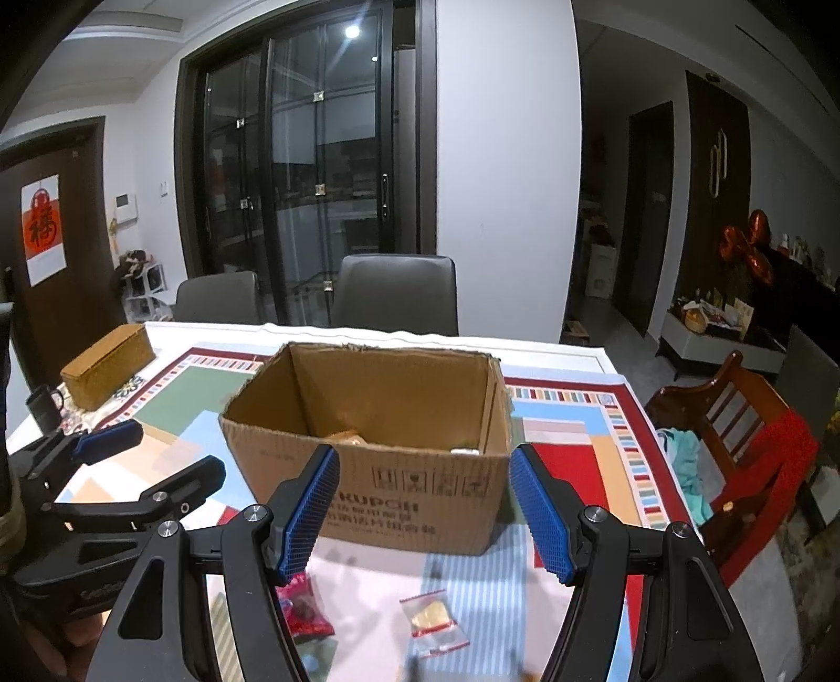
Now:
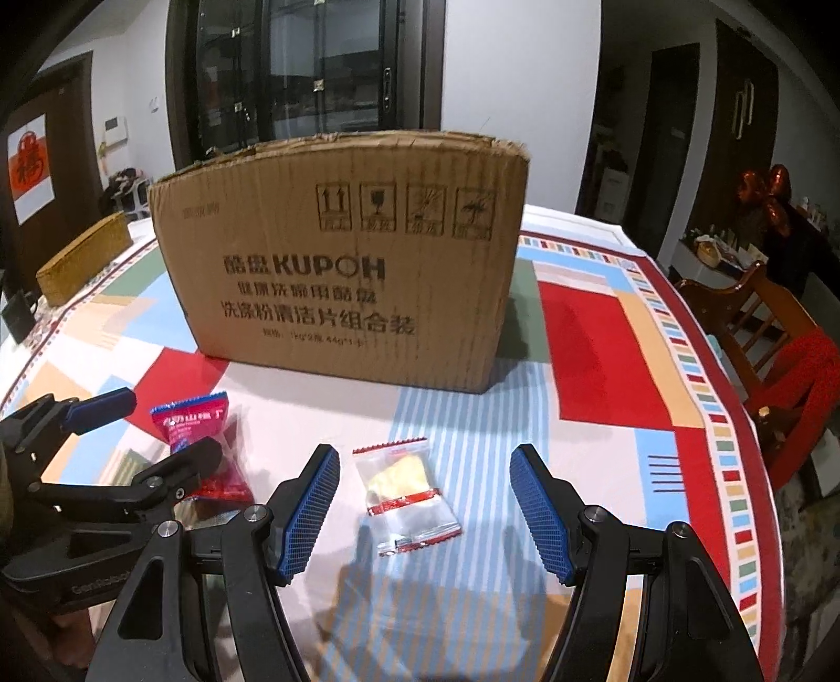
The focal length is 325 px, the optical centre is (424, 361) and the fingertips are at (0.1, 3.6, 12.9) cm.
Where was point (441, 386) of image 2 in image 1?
[454, 552]
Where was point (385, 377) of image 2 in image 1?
[415, 548]
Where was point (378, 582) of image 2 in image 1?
[421, 673]
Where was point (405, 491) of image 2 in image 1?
[434, 622]
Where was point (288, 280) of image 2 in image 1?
[349, 504]
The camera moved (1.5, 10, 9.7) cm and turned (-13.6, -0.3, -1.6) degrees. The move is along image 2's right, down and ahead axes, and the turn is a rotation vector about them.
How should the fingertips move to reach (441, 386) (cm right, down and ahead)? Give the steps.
Match in image 1: (454, 552)
Lens distortion: too large to triangulate
Depth ≈ 21.2 cm
Right of the camera = (x − centre x) × depth ÷ focal length = (441 − 424) × 21.2 ÷ 325 = 1.1 cm
Down from the camera = (y − centre y) × depth ÷ focal length = (386 − 361) × 21.2 ÷ 325 = 1.6 cm
From the fingertips = (right, down, depth) − fingertips = (1.1, 1.6, 21.2) − (0.1, 3.6, 12.9) = (1.0, -2.0, 8.3) cm
Between the fingers? no
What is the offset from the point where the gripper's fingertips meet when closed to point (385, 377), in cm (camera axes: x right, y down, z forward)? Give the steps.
Match in image 1: (415, 548)
Lens distortion: too large to triangulate
Depth ≈ 21.3 cm
Right of the camera = (x − centre x) × depth ÷ focal length = (385 − 424) × 21.3 ÷ 325 = -2.6 cm
Down from the camera = (y − centre y) × depth ÷ focal length = (377 − 361) × 21.3 ÷ 325 = 1.0 cm
From the fingertips = (right, down, depth) − fingertips = (-2.6, 1.0, 21.3) − (0.1, 3.6, 12.9) = (-2.7, -2.6, 8.4) cm
Between the fingers? no
